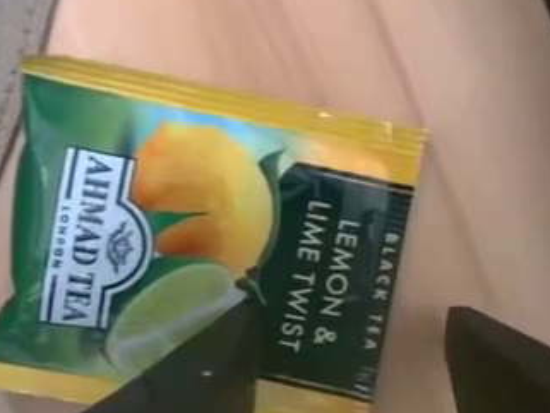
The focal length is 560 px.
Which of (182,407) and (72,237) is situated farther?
(72,237)

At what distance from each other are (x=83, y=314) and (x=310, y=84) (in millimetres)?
62

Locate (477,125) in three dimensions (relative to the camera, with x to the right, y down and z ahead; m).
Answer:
(0.041, -0.016, 0.111)

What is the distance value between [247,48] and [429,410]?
8.1 centimetres

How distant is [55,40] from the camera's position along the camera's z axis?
11.4 centimetres

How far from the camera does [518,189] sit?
11.0 cm

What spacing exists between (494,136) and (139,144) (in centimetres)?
7.0

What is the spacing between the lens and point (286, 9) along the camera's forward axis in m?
0.114

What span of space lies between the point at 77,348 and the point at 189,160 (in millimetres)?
41

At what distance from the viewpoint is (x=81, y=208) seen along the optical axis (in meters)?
0.105

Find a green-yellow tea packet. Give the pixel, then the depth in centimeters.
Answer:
[209, 273], 10.5 centimeters

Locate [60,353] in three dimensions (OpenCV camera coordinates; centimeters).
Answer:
(-4.0, 2.8, 10.4)

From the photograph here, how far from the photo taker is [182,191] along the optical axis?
0.106 metres

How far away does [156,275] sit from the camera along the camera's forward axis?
0.105m

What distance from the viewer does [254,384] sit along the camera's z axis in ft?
0.320

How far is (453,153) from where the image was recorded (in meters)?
0.111
